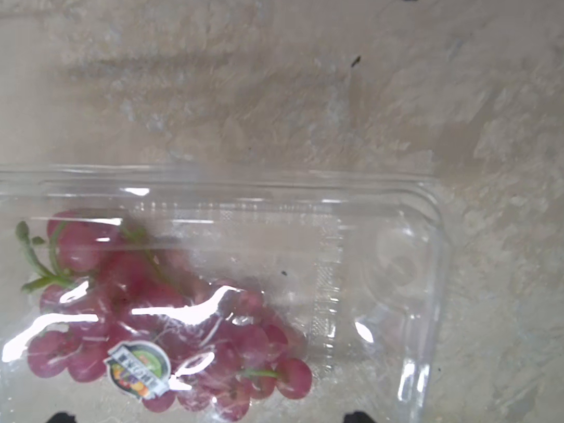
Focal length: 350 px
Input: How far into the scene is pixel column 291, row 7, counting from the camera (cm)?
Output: 16.7 centimetres, roughly.
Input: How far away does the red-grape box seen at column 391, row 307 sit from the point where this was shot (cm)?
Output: Roughly 20.1 centimetres from the viewpoint.
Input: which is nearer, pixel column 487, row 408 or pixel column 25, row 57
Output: Pixel column 25, row 57 is nearer the lens.
